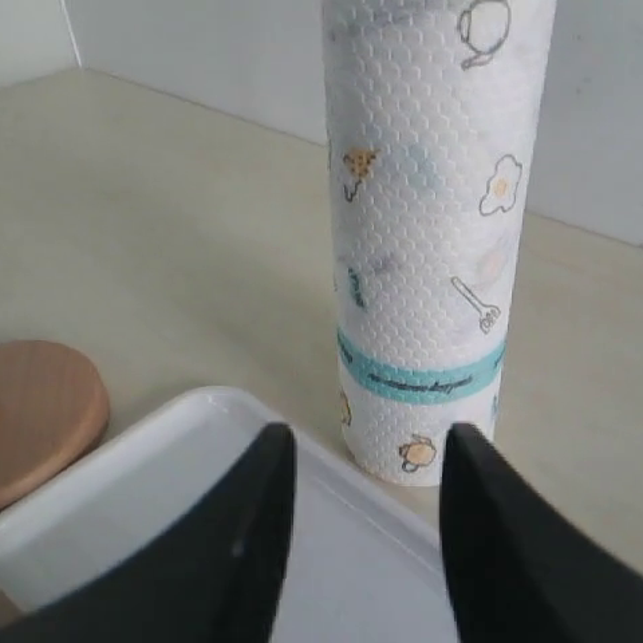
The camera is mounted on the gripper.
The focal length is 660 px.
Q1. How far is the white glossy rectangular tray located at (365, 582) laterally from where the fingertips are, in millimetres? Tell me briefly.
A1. 3 mm left, roughly.

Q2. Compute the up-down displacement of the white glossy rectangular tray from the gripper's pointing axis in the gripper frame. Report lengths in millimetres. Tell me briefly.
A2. Target offset 143 mm down.

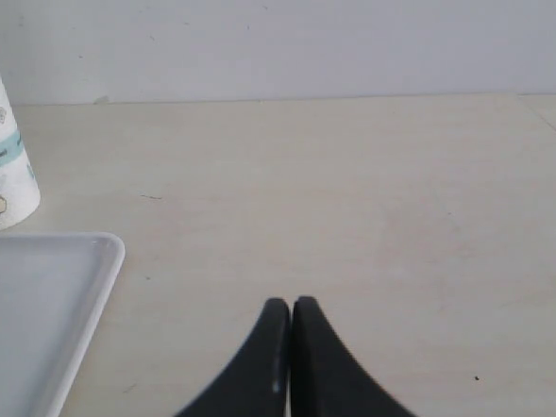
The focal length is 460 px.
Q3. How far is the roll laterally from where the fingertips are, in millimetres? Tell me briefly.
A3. 242 mm left, roughly.

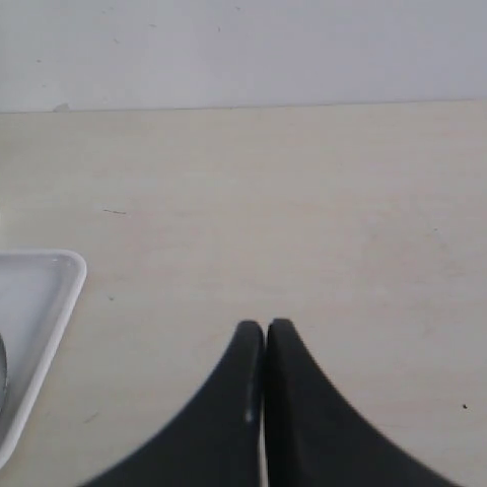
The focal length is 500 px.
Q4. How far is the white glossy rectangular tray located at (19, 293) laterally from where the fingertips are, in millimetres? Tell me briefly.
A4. 178 mm left, roughly.

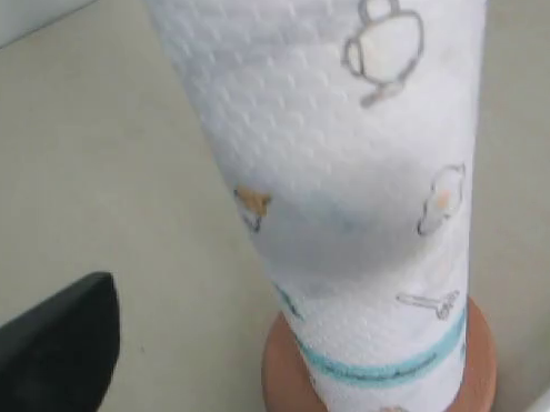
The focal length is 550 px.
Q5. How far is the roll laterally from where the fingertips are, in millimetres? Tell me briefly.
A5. 4 mm left, roughly.

